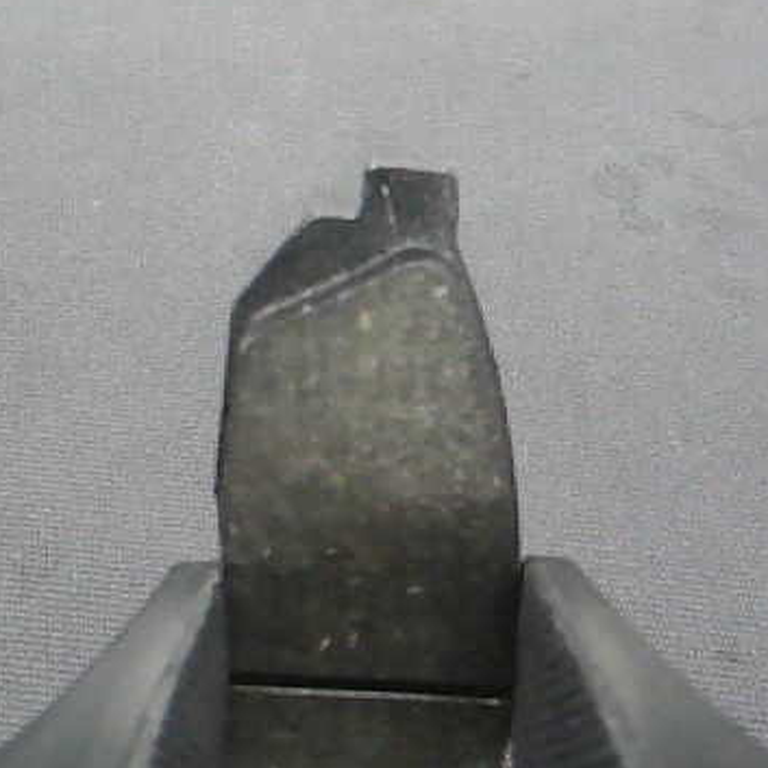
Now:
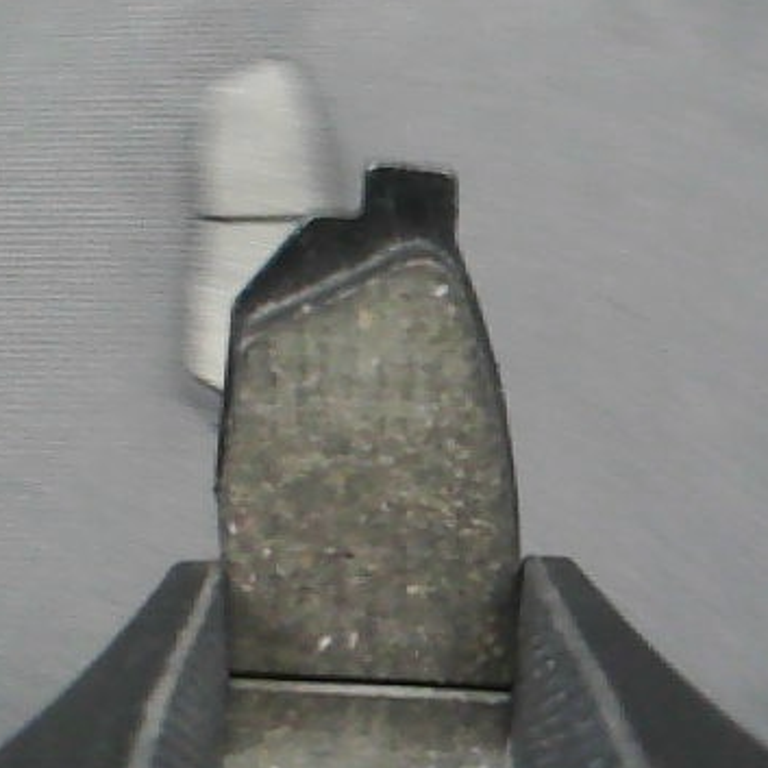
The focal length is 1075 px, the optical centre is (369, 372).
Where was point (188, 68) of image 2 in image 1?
[303, 214]
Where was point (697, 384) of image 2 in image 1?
[674, 434]
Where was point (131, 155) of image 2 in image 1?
[255, 260]
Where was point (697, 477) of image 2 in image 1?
[673, 496]
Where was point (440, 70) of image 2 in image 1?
[487, 230]
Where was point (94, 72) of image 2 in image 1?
[235, 211]
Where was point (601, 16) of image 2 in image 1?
[606, 209]
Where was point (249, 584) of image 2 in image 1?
moved
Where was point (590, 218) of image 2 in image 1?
[594, 325]
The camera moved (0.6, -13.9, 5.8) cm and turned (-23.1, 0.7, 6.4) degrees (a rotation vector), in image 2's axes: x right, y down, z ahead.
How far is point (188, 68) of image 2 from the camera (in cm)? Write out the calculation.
Same point in image 1: (303, 214)
Lens distortion: small
With the camera's turn undone = (303, 214) rotated by (23.1, -0.7, -6.4) degrees = (231, -274)
Parallax in y = -274 - 68 = -342 px
Pixels from centre = -274 - 372 = -646 px
Depth = (focal length * move down - pixels from centre * move ahead) / parallax = (1075 * (-13.9) - (-646) * 5.8) / (-342) = (-14942.5 - (-3746.8)) / (-342) = -11195.7 / (-342) = 32.7 cm
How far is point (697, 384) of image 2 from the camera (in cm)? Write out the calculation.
Same point in image 1: (674, 434)
Lens distortion: small
With the camera's turn undone = (674, 434) rotated by (23.1, -0.7, -6.4) degrees = (660, -51)
Parallax in y = -51 - 384 = -435 px
Pixels from centre = -51 - 372 = -423 px
Depth = (focal length * move down - pixels from centre * move ahead) / parallax = (1075 * (-13.9) - (-423) * 5.8) / (-435) = (-14942.5 - (-2453.4)) / (-435) = -12489.1 / (-435) = 28.7 cm
